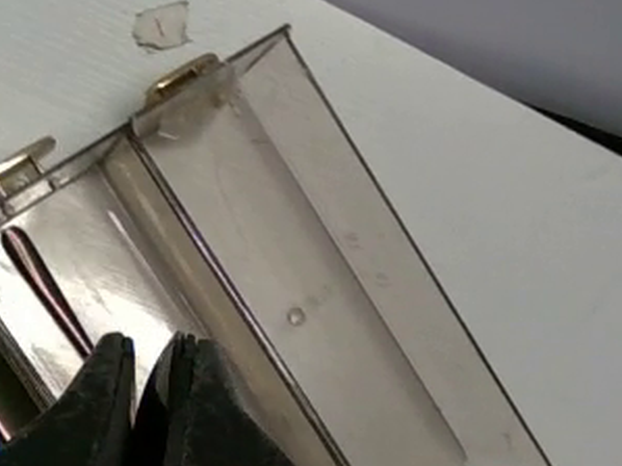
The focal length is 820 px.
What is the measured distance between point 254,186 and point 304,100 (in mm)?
45

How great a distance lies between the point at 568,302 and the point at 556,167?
0.237 ft

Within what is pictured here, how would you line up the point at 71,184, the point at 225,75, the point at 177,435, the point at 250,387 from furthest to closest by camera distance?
the point at 250,387 → the point at 71,184 → the point at 225,75 → the point at 177,435

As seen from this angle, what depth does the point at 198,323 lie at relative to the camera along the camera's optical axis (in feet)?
1.20

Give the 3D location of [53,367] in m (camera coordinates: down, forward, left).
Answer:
(0.057, 0.332, 0.109)

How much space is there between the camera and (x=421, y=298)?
0.41 m

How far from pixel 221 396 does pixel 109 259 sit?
25.3cm

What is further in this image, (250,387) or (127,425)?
(250,387)

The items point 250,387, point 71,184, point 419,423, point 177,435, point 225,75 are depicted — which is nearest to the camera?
point 177,435

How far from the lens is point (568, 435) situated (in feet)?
1.45

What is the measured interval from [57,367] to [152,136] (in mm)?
109

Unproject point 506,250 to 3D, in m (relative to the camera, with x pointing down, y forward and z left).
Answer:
(0.010, 0.440, -0.099)

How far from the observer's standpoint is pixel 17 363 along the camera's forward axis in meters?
0.33

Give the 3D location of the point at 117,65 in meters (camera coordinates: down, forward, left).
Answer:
(-0.076, 0.365, 0.088)

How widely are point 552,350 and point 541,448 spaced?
51 millimetres

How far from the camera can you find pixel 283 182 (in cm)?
38.6

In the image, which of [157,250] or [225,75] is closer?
[225,75]

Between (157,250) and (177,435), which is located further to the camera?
(157,250)

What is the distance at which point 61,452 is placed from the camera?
0.285 feet

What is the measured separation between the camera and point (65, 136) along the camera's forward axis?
351 mm

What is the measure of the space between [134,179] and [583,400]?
263 millimetres

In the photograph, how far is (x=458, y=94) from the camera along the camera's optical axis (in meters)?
0.44

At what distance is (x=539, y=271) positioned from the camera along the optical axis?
44.7cm
